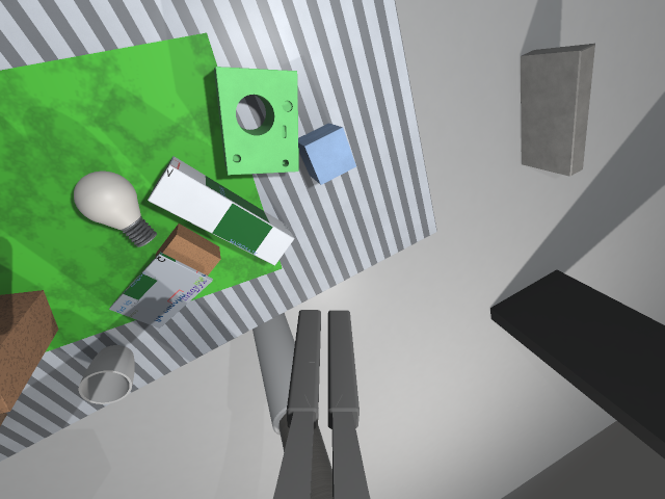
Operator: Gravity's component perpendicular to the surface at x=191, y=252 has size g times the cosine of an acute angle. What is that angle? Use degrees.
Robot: 0 deg
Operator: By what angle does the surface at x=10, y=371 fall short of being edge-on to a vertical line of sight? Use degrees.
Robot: 0 deg
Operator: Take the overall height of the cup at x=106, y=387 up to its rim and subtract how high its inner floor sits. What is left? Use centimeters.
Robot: 4.9 cm
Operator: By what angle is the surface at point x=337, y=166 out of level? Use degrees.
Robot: 0 deg
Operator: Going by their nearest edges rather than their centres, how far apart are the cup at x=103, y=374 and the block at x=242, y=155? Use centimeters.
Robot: 27.9 cm
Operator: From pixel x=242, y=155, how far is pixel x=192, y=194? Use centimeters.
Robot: 6.7 cm
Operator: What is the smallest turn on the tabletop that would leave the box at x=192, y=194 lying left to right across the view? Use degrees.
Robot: 39 deg
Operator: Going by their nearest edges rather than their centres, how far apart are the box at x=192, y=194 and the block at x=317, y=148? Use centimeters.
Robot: 7.2 cm
